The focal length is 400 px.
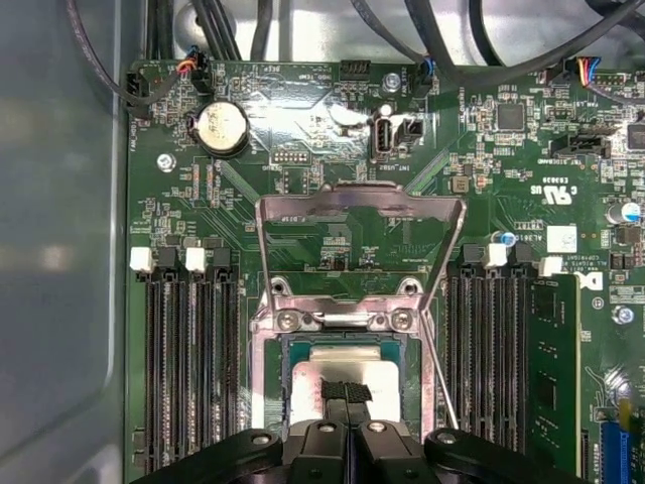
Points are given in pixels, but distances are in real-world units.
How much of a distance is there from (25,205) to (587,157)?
212 millimetres

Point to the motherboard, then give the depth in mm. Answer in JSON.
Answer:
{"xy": [302, 151], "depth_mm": 171}

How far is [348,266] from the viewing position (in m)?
0.170

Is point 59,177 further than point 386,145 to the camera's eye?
No

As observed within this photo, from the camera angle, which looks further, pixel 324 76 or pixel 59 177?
pixel 324 76

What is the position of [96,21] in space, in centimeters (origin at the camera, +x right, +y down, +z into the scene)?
(-8.4, -8.5, 14.8)

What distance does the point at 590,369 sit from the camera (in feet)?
0.566

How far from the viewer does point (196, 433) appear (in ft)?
0.540

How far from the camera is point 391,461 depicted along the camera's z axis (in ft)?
0.304

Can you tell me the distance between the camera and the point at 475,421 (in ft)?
0.551

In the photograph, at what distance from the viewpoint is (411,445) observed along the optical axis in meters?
0.102

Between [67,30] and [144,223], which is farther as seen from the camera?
[144,223]

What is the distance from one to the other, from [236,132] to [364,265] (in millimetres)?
77

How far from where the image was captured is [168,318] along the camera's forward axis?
0.164 metres

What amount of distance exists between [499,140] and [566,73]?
0.120 feet

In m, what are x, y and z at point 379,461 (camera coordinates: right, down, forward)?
(0.014, 0.050, 0.093)

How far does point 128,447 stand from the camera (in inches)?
6.46

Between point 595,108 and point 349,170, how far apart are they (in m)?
0.113
